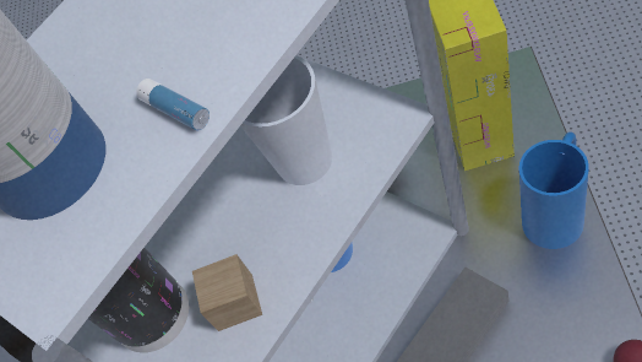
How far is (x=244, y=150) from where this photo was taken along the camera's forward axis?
2.337 ft

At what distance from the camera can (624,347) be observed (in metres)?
0.717

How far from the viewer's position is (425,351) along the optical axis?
0.770 meters

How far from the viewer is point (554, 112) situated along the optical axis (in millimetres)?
919

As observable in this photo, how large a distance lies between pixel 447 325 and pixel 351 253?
145 millimetres

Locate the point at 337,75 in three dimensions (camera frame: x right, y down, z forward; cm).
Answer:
(1.6, -10.1, 73.3)

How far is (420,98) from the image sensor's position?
0.980 m

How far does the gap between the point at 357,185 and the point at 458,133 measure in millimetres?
226

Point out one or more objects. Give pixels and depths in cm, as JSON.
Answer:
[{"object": "cup", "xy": [297, 133], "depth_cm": 60.2}, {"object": "battery", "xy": [173, 104], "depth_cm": 44.4}, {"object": "mug", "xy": [554, 174], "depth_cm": 81.4}]

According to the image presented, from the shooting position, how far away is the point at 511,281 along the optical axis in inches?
32.17

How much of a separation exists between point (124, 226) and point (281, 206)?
10.08 inches

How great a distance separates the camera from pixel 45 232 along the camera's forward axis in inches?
17.12

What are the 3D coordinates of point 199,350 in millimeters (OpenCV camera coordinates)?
(-99, 138, 612)

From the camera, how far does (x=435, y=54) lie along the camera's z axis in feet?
2.019

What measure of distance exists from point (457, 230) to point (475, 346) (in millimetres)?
136

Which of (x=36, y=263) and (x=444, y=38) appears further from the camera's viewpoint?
(x=444, y=38)

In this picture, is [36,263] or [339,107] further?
[339,107]
